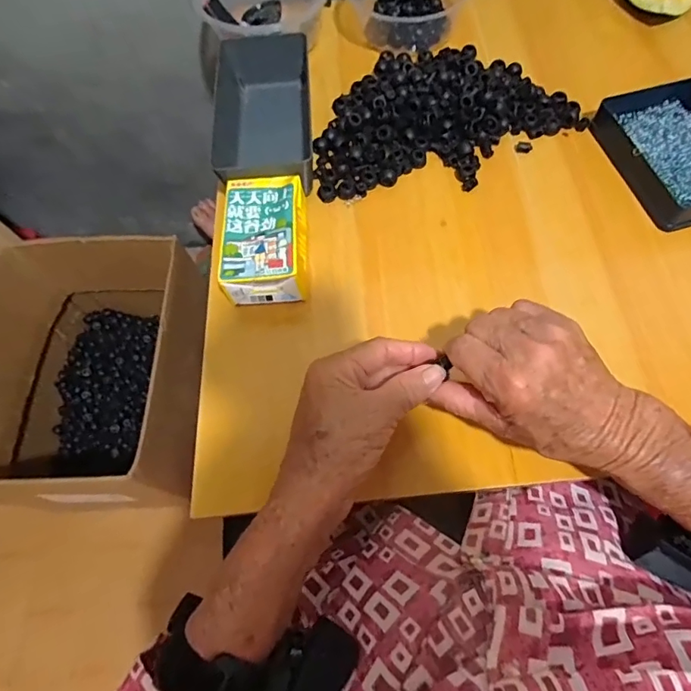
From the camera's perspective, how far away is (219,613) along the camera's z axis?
25.5 centimetres

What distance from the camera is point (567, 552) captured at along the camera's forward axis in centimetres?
28.8

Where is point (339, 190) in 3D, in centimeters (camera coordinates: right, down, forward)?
(-0.5, -14.8, 45.3)

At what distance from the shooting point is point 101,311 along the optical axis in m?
0.976

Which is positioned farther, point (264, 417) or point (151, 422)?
point (151, 422)

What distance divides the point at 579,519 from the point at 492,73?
1.431 feet

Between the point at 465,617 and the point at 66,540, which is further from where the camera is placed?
the point at 66,540

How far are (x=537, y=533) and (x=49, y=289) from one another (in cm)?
87.1

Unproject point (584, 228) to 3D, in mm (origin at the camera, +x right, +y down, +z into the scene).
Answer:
(221, -108, 421)

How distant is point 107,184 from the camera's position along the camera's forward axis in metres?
0.944

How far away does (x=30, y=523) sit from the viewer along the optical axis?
934mm

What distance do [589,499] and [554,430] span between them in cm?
12.1

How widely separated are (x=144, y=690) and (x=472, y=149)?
1.534 feet

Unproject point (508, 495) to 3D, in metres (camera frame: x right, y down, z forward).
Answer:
(0.120, 0.110, 0.351)

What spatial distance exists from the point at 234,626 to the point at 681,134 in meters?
0.534

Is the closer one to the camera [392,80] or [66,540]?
[392,80]

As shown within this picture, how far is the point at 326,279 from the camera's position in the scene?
1.385ft

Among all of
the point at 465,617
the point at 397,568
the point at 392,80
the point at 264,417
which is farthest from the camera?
the point at 392,80

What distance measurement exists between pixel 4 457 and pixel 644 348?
0.858 metres

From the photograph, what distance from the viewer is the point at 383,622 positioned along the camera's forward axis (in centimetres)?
28.8

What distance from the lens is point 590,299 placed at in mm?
391

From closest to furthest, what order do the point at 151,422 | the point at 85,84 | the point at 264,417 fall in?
the point at 264,417 < the point at 151,422 < the point at 85,84

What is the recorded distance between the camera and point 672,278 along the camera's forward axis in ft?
1.284
